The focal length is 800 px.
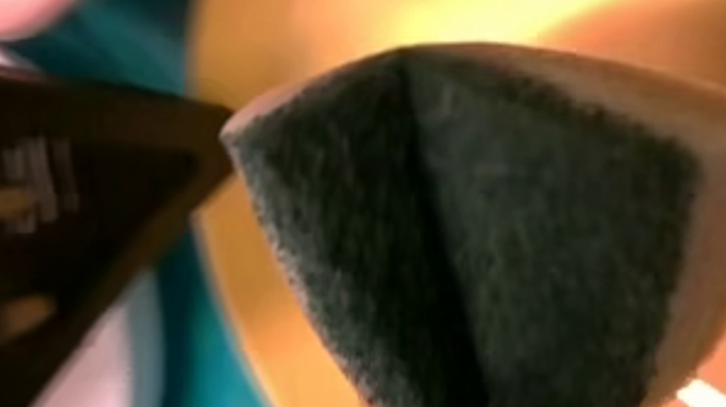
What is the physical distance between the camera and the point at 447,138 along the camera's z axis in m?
0.076

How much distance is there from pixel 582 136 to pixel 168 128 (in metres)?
0.123

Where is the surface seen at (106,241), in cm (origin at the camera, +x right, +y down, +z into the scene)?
(-4.8, 0.7, 16.4)

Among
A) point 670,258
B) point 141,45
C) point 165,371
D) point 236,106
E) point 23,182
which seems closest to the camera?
point 670,258

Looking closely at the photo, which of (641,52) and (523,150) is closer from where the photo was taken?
(523,150)

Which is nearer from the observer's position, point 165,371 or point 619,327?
point 619,327

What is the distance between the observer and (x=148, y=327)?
9.60 inches

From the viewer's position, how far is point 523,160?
0.073 meters

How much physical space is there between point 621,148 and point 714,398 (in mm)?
106

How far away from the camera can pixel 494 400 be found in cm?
7.6

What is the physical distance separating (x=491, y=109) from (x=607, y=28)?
0.286ft

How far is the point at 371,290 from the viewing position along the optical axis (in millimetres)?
79

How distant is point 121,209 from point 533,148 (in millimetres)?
113

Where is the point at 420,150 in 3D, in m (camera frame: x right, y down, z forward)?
(0.006, -0.005, 0.077)

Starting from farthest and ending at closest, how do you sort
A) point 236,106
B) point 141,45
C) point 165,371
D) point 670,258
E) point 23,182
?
1. point 165,371
2. point 141,45
3. point 236,106
4. point 23,182
5. point 670,258

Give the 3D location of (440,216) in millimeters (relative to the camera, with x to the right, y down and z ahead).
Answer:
(8, 1, 77)

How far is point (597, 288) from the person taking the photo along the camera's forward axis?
7.1 centimetres

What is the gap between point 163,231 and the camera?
0.587 feet

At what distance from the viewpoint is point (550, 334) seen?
7.3 cm

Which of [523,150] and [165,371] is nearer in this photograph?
[523,150]

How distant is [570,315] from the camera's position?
7.2 centimetres

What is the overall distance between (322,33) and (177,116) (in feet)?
0.131

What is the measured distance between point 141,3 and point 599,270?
195mm
